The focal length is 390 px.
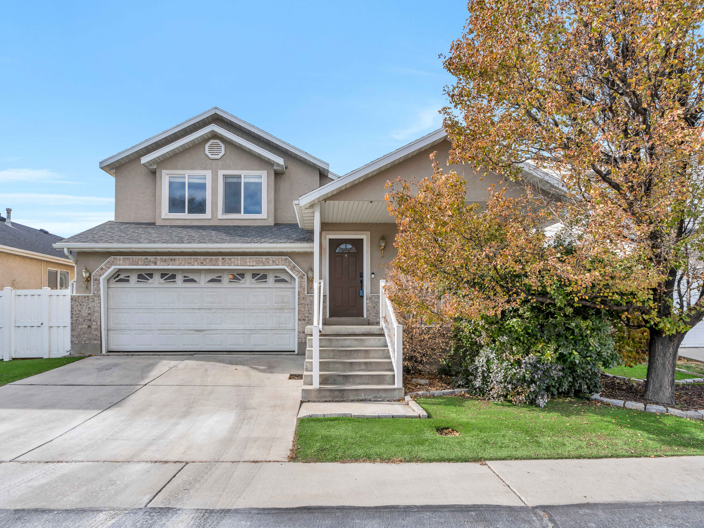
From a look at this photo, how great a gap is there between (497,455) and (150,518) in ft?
11.6

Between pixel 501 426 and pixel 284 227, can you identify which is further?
pixel 284 227

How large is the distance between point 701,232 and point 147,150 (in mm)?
12835

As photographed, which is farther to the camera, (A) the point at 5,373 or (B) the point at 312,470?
(A) the point at 5,373

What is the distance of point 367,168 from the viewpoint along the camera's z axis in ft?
26.1

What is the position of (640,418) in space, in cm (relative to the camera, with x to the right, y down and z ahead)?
(404, 217, 567)

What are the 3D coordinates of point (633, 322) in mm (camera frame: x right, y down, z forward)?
(4551, 951, 6532)

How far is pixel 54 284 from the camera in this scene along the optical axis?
1648 centimetres

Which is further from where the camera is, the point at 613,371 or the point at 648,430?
the point at 613,371

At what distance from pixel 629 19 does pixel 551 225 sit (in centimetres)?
521

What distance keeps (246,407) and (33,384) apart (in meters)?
4.57

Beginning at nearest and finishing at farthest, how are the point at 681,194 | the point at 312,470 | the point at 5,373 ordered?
the point at 312,470 < the point at 681,194 < the point at 5,373

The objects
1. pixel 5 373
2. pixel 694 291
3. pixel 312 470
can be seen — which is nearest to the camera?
pixel 312 470

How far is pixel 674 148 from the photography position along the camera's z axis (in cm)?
518

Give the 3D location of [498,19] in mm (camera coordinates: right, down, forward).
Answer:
(2194, -3667, 5973)

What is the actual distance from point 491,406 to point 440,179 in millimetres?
3650

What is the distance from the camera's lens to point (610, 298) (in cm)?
585

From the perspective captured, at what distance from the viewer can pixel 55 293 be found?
32.2ft

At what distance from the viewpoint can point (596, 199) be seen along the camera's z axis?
17.4 feet

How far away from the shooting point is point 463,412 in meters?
5.96

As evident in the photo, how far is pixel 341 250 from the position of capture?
10926mm

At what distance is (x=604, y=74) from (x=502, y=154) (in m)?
1.61

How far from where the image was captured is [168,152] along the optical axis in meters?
11.0
